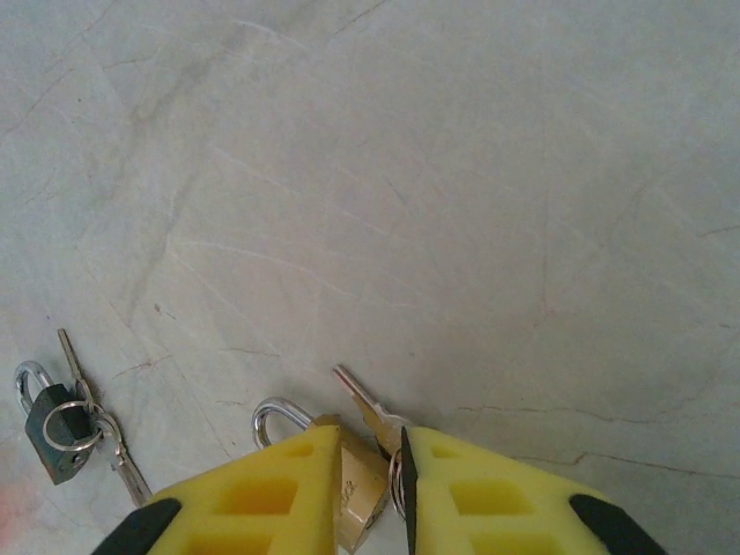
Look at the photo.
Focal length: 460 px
* **the spot at (169, 41)-the silver key at pixel (368, 407) closer to camera:** The silver key at pixel (368, 407).
* **the small brass padlock at pixel (368, 497)-the spot at (689, 310) closer to camera:** The spot at (689, 310).
* **the spot at (414, 287)-the spot at (702, 160) closer to camera:** The spot at (702, 160).
* **the spot at (581, 393) distance from viewpoint:** 9 cm.
* **viewer distance to the spot at (538, 472):** 7 cm.
